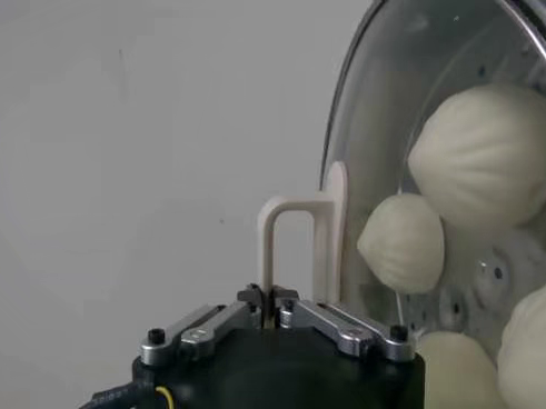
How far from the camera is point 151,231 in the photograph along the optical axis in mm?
504

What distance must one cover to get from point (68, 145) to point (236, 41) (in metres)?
0.27

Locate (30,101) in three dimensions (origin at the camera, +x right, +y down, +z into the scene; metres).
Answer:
(-0.323, -0.137, 0.462)

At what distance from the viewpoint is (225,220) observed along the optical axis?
1.690 feet

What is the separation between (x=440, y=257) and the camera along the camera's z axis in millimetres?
261

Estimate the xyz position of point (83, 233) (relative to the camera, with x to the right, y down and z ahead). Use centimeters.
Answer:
(-26.6, 4.1, 49.3)

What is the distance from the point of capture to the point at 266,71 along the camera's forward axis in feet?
1.61

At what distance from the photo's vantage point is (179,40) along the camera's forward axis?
47.3cm

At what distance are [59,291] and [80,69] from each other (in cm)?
31.1

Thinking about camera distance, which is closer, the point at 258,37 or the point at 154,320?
the point at 258,37

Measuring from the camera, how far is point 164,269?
0.51 meters

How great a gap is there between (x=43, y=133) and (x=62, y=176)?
0.199ft

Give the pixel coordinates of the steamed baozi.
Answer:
(488,156)

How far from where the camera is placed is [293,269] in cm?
53.8

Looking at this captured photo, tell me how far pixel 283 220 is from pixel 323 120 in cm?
14.9

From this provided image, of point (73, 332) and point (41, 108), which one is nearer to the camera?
point (41, 108)

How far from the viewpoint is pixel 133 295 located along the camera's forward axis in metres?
0.51
